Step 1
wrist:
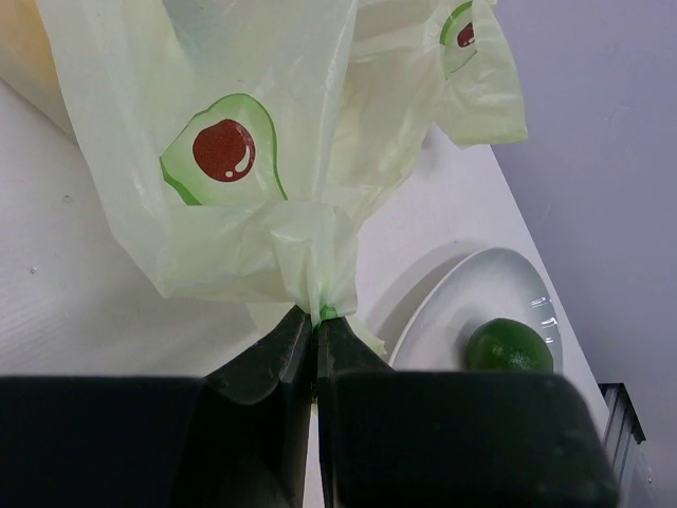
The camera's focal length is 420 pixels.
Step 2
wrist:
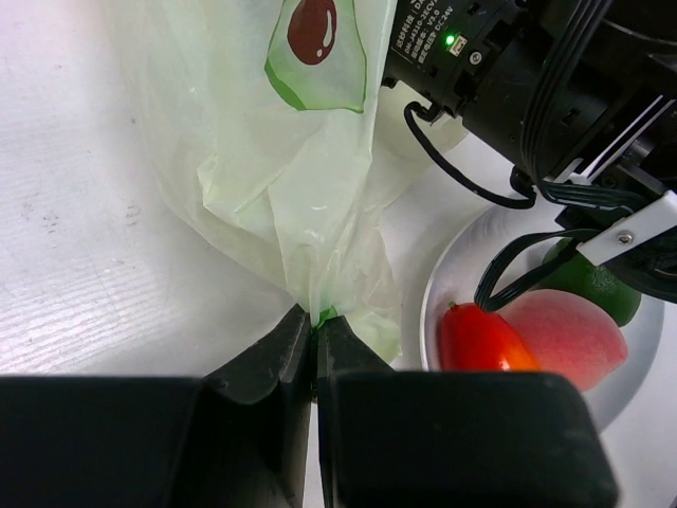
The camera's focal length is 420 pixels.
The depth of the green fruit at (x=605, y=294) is 30.2 centimeters.
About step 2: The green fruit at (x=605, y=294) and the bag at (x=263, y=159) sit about 27.3 centimeters from each other.
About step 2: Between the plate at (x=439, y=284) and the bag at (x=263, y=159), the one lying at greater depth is the plate.
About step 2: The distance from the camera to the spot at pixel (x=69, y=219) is 20.3 centimeters.
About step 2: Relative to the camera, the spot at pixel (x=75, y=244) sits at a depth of 20.2 centimeters.
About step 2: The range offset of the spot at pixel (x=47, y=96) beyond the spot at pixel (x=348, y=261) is 7.7 centimeters.
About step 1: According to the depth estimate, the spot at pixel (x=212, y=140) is 16.7 centimeters from the camera.
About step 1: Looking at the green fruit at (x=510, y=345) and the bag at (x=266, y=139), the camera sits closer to the bag.
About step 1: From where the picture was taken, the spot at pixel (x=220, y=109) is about 17.1 centimeters away.
